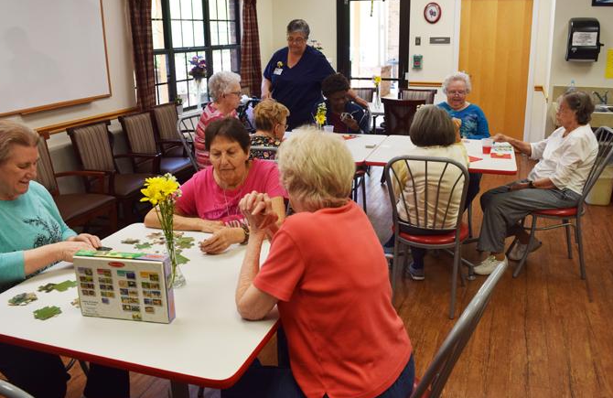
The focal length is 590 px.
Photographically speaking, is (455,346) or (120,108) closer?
(455,346)

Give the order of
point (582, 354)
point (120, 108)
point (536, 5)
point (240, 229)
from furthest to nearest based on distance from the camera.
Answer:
point (536, 5) > point (120, 108) > point (582, 354) > point (240, 229)

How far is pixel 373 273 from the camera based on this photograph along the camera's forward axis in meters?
1.56

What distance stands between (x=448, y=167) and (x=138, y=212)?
9.38ft

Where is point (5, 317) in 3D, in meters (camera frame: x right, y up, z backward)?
(-0.87, -0.34, -1.70)

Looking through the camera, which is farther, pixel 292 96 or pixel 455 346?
pixel 292 96

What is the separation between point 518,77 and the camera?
7.53m

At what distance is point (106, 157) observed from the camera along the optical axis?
4.72m

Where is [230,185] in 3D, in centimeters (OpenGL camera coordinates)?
(-32, 6, -247)

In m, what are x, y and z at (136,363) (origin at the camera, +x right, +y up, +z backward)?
(-0.42, -0.41, -1.45)

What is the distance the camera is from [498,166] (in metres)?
3.50

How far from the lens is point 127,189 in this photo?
4337 mm

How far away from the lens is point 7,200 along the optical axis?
6.70 ft

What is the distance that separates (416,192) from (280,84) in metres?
2.21

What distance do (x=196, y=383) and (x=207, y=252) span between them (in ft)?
2.52

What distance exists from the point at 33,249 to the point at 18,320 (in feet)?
1.20

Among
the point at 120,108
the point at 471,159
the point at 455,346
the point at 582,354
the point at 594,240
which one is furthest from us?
the point at 120,108

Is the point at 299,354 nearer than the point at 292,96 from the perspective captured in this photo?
Yes

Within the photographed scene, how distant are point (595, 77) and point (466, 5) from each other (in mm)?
2312

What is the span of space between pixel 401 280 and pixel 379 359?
7.17 ft

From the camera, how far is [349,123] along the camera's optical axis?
4711 mm

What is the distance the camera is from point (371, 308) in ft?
5.08

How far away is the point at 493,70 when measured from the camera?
7.59 meters
